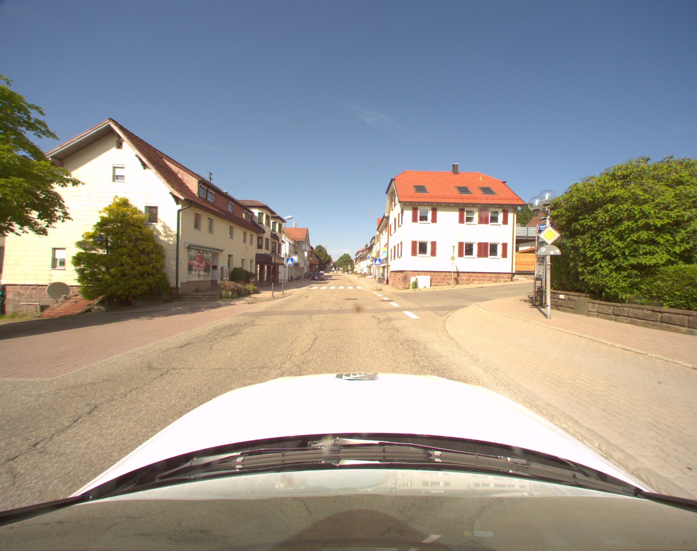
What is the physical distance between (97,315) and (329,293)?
43.0ft

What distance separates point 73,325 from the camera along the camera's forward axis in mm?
9269

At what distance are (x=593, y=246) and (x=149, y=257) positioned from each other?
20.3 metres

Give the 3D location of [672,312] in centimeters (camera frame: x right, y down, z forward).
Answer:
(747, 89, 609)

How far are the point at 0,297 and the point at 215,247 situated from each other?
527 inches

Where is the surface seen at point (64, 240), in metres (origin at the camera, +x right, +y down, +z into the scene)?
(-17.59, -2.01, 15.90)

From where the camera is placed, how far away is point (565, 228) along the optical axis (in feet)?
28.2

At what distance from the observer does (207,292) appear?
17872mm

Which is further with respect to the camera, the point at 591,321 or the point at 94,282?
the point at 94,282

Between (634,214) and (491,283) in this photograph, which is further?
(491,283)

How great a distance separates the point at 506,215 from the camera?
73.1 feet

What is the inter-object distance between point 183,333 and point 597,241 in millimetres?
11741

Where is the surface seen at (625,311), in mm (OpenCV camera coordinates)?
(7421, 1009, 7102)

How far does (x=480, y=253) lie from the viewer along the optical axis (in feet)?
73.2

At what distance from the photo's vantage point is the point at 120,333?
6980 mm

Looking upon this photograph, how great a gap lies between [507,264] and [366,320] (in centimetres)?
1908

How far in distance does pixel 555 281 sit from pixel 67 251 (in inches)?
1026

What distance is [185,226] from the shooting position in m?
16.6

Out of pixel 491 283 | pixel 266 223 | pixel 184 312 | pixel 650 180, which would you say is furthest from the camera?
pixel 266 223

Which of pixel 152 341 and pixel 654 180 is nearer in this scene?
pixel 152 341

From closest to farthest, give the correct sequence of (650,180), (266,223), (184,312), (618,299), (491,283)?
(650,180), (618,299), (184,312), (491,283), (266,223)

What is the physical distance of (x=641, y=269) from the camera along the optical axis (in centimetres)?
702

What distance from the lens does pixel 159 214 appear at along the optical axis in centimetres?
1892
